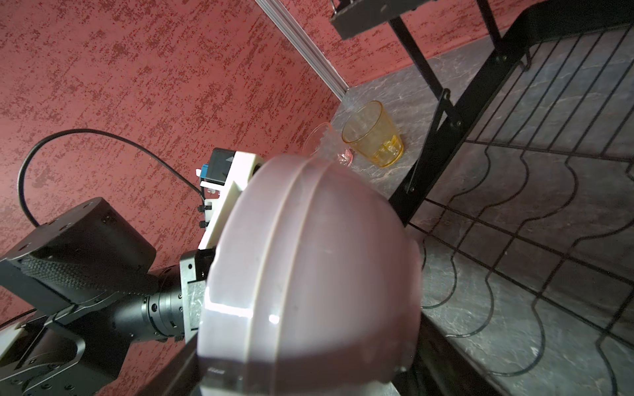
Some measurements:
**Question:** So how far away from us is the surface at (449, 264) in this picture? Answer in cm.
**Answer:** 24.3 cm

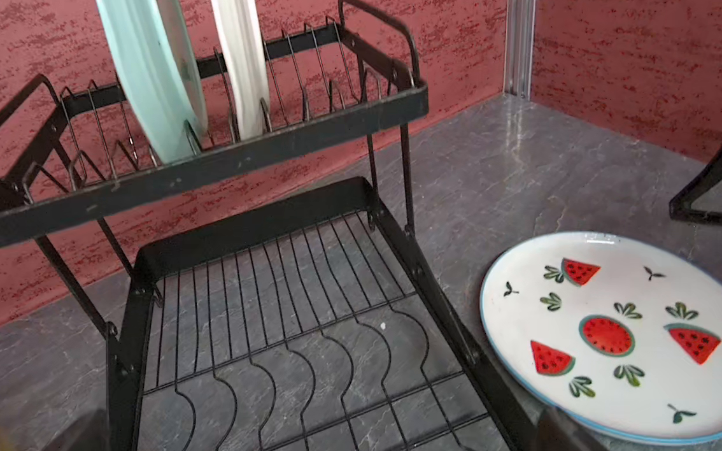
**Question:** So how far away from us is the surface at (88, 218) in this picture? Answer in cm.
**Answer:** 22.3 cm

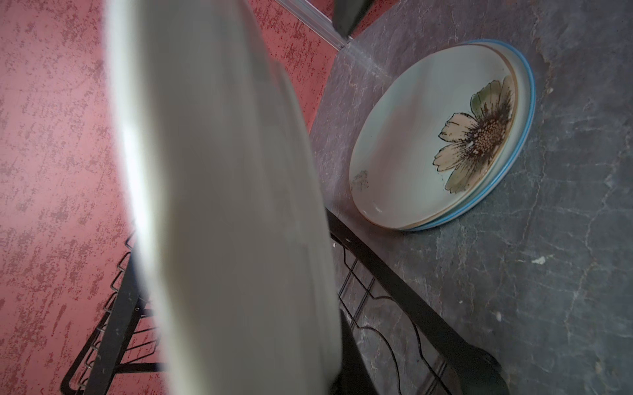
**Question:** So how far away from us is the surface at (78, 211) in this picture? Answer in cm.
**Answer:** 45.2 cm

